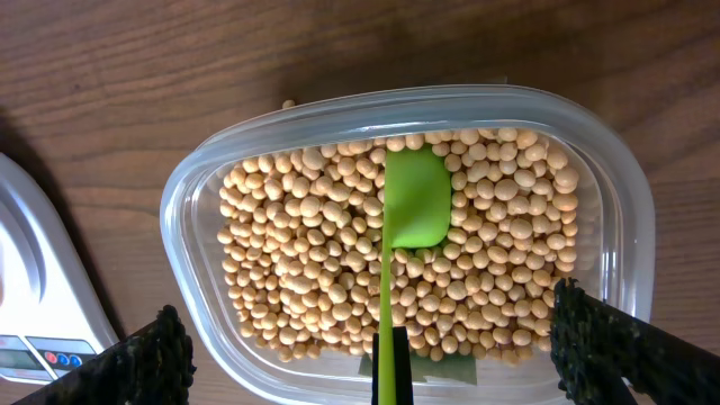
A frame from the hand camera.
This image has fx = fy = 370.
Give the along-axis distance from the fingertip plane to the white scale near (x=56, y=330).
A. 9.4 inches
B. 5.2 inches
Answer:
B. 5.2 inches
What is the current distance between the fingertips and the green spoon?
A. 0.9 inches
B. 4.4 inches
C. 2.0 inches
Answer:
C. 2.0 inches
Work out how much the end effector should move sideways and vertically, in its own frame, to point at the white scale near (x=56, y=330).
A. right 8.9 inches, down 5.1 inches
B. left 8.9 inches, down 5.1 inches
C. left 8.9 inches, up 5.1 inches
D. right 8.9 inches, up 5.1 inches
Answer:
B. left 8.9 inches, down 5.1 inches
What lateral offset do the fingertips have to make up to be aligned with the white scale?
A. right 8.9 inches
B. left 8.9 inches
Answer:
B. left 8.9 inches
